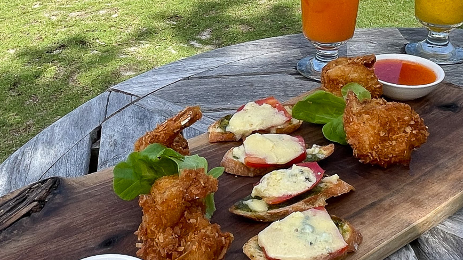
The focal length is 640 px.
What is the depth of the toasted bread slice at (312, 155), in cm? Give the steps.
Edge pixels: (223, 155), (330, 155)
Physical size: about 9.7 cm
Size in pixels = 330 - 223 = 107 px
Distance from the camera = focal length * physical size / size in pixels = 640 * 9.7 / 107 = 58.0 cm
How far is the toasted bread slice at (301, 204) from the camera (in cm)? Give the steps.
Edge pixels: (236, 214), (352, 185)
Physical size: about 9.7 cm
Size in pixels = sqrt((352 - 236)^2 + (214 - 185)^2) = 120 px
Distance from the camera = focal length * physical size / size in pixels = 640 * 9.7 / 120 = 51.7 cm
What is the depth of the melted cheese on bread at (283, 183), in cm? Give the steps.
Edge pixels: (251, 195), (321, 167)
Physical size: about 6.3 cm
Size in pixels = sqrt((321 - 251)^2 + (195 - 167)^2) = 75 px
Distance from the camera = focal length * physical size / size in pixels = 640 * 6.3 / 75 = 53.8 cm
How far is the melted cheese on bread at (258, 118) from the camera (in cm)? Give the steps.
Edge pixels: (226, 130), (288, 112)
Physical size: about 6.4 cm
Size in pixels = sqrt((288 - 226)^2 + (130 - 112)^2) = 65 px
Distance from the camera = focal length * physical size / size in pixels = 640 * 6.4 / 65 = 63.0 cm
